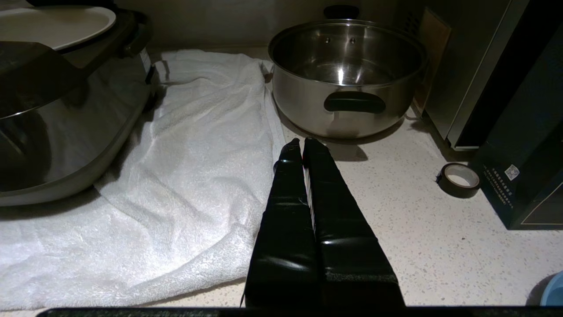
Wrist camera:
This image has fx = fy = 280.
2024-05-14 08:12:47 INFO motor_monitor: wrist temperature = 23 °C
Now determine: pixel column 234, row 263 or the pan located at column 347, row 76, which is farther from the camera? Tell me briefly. the pan located at column 347, row 76
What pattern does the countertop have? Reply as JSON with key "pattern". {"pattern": "speckled"}
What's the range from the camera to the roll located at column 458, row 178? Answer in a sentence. That's 15.8 inches.
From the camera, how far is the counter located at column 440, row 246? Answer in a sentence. It's about 13.1 inches away.
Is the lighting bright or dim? Fairly dim
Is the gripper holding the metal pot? No, it isn't
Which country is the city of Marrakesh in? Morocco
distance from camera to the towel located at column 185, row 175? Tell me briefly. Maybe 16.1 inches.
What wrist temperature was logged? The logged wrist temperature was 23 °C.
